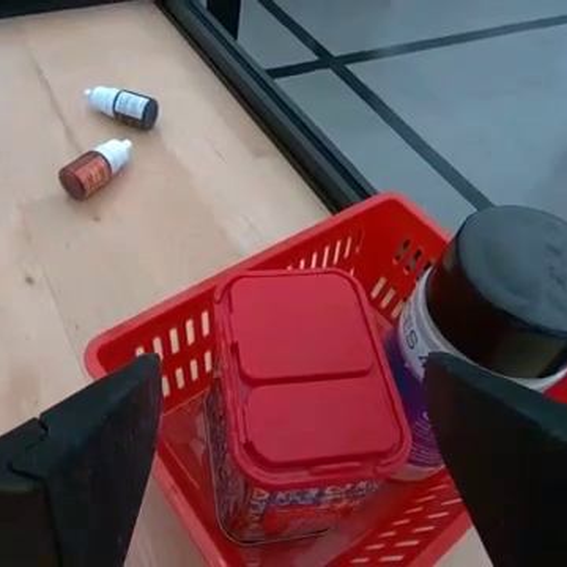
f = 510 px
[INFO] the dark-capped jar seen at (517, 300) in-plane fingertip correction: Right by 57 mm, up by 9 mm.
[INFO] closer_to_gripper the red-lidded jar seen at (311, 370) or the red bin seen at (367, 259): The red-lidded jar.
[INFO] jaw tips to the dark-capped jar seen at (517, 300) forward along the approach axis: 19 mm.
